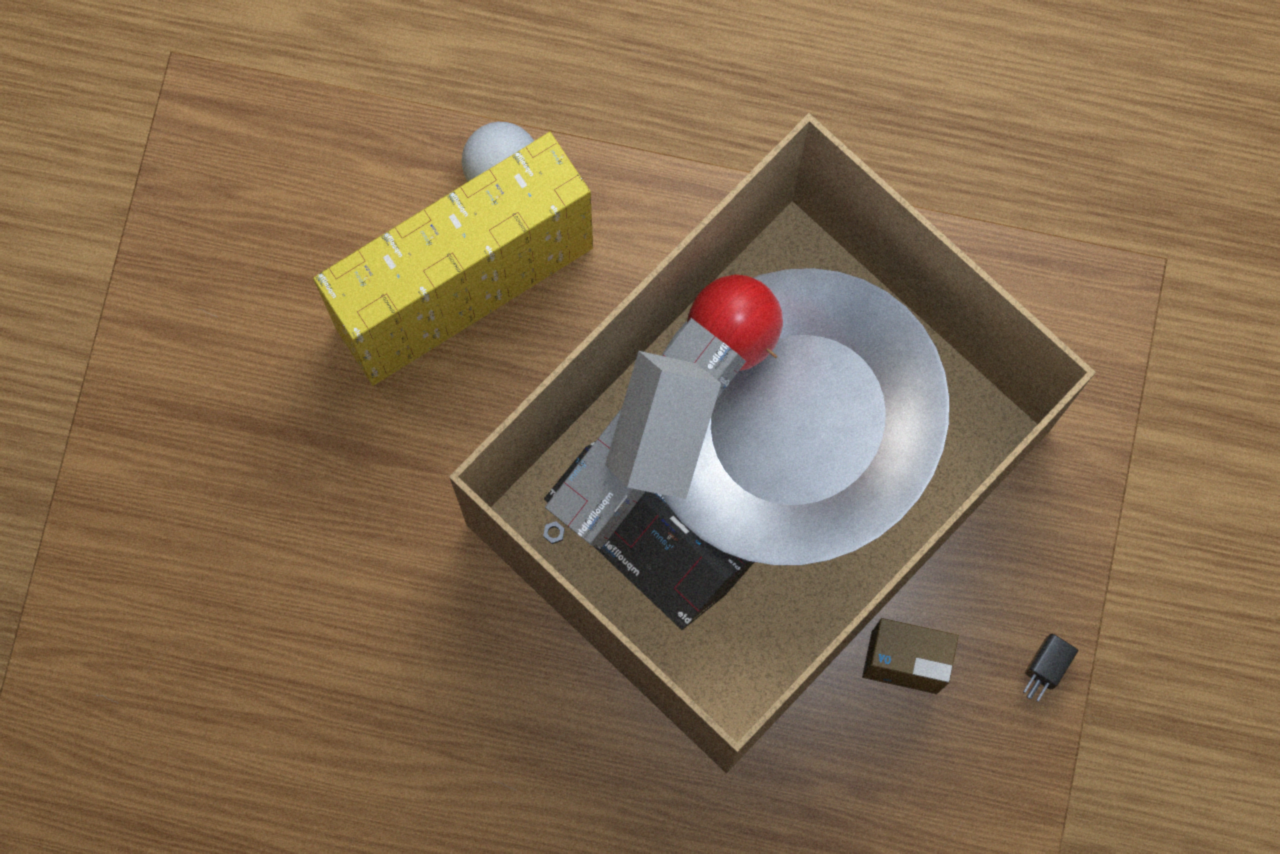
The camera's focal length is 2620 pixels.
[request] The spot at (x=154, y=431) is less than 5 m from camera, true?
[reply] Yes
[request] Find the depth of the charger located at (x=1049, y=664). Roughly is fine.
[reply] 2.1 m
[request] distance from camera to the block located at (x=662, y=425)? Roughly is fine.
[reply] 2.0 m
